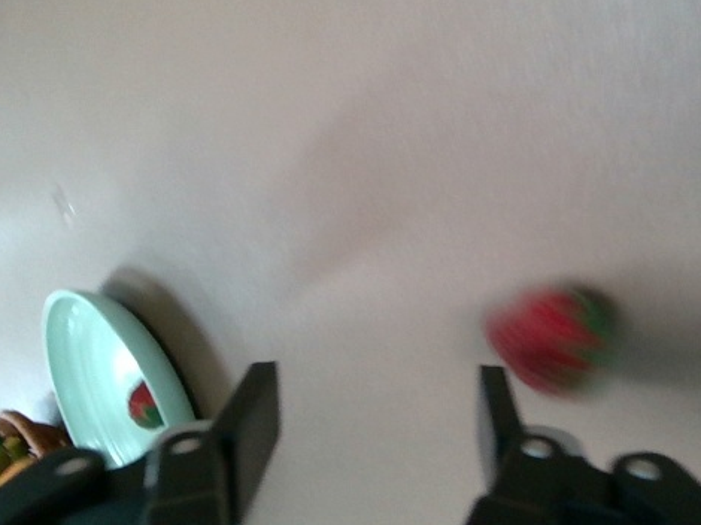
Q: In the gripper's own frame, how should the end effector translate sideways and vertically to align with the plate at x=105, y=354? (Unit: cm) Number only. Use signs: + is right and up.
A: -22.1, -9.8
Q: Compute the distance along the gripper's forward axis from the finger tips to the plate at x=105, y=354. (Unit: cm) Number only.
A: 25.7
